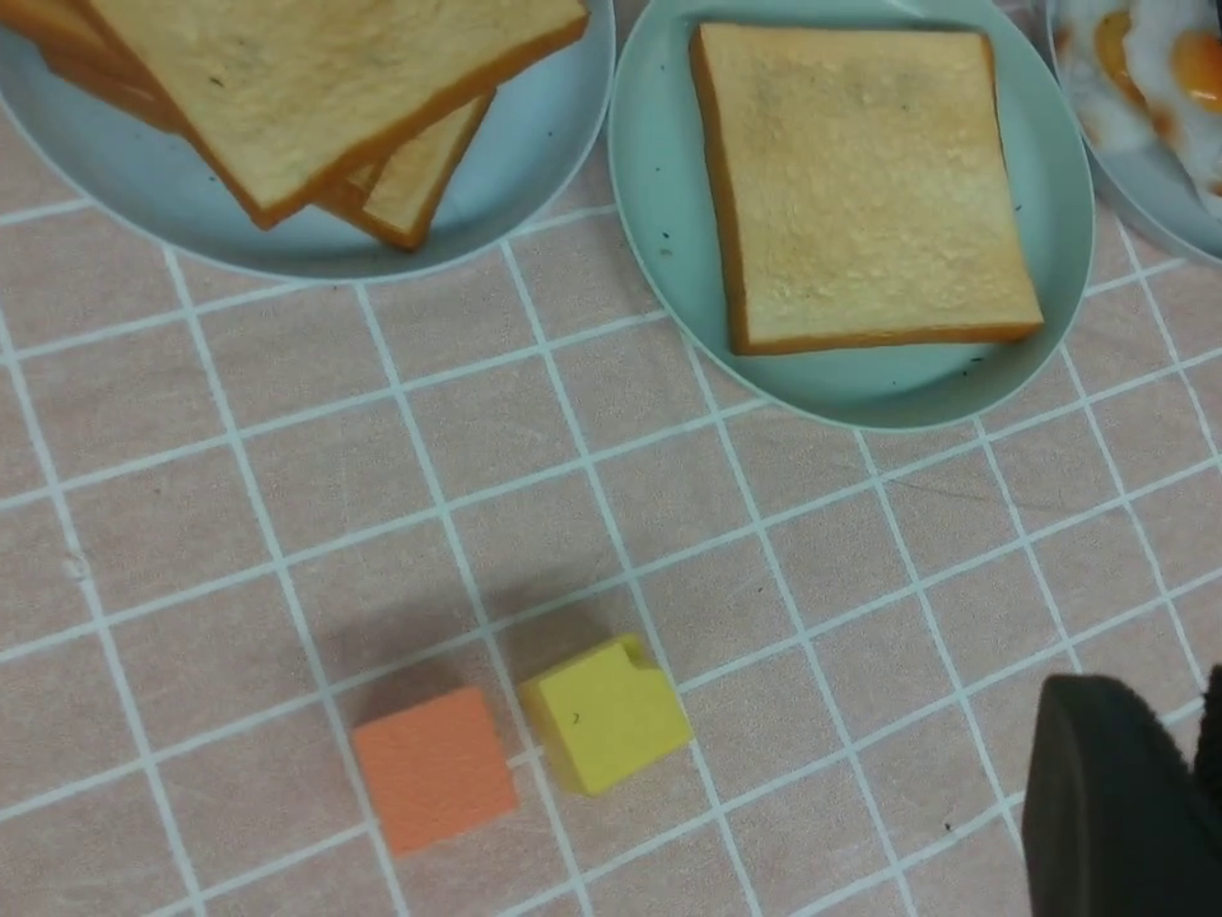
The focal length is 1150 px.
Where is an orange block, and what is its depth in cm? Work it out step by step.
Pixel: (429, 753)
Endpoints: (370, 795), (501, 746)
Apparent size = √((501 - 370)² + (795 - 746)²) = 140 px
Physical size ≈ 3.7 cm
Depth = focal length · physical size / apparent size = 1150 · 3.7 / 140 = 30.4 cm
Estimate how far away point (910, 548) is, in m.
0.44
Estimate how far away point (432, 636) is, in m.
0.37
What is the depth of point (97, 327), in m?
0.36
